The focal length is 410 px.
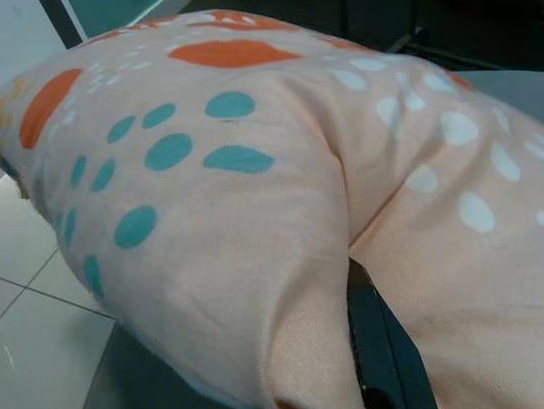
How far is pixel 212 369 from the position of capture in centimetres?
6.4

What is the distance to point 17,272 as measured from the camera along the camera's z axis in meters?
0.949

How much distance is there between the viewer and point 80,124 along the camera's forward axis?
153mm

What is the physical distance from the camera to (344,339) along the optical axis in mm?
66

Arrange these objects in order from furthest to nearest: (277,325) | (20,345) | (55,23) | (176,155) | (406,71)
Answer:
(55,23) → (20,345) → (406,71) → (176,155) → (277,325)

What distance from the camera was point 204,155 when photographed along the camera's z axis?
8.8cm

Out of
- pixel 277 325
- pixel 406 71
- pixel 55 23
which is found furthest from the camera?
pixel 55 23

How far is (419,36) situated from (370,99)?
1.090 meters

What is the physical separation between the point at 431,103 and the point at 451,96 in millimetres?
12

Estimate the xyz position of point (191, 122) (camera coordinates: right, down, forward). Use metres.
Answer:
(-0.020, -0.020, 0.100)

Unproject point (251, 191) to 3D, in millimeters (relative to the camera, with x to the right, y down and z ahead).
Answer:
(-4, -2, 77)

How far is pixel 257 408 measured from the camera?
60 mm

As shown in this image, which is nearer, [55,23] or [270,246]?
[270,246]

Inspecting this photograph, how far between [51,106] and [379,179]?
0.164 metres

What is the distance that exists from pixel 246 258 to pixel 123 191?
1.74 inches

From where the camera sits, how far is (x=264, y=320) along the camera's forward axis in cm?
6.0

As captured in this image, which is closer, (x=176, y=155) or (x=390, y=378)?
(x=390, y=378)

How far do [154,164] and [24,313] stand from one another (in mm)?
963

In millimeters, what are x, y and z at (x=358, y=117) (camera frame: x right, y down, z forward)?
(25, -25, 115)

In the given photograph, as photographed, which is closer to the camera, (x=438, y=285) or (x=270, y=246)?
(x=270, y=246)

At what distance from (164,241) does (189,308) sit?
0.015 metres

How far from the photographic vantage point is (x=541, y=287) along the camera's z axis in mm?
95

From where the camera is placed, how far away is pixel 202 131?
0.095 metres
